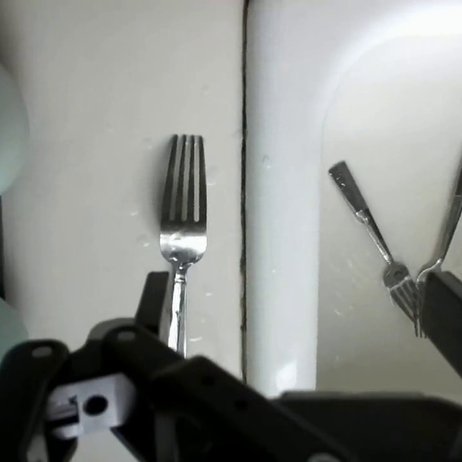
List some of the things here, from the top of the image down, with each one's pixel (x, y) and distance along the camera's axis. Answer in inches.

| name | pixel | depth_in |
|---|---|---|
| silver metal fork | [183, 235] | 10.6 |
| silver metal fork | [402, 289] | 19.3 |

